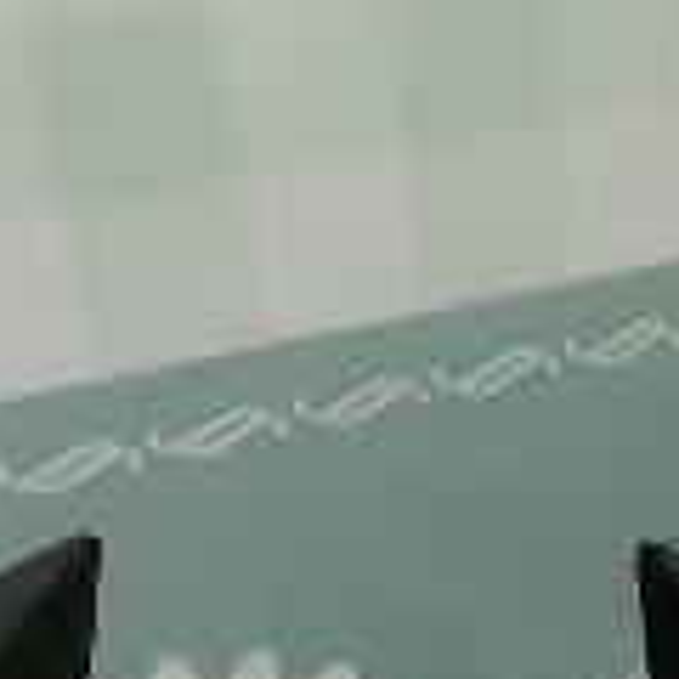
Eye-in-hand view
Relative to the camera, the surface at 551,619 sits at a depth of 34.5 centimeters.
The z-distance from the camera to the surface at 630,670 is 35.4 centimeters.
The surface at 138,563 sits 31.2 centimeters from the camera.
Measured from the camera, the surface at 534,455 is 33.5 centimeters away.
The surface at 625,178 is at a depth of 32.7 centimeters.
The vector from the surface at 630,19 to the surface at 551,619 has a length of 15.0 centimeters.
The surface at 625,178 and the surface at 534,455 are 7.1 centimeters apart.
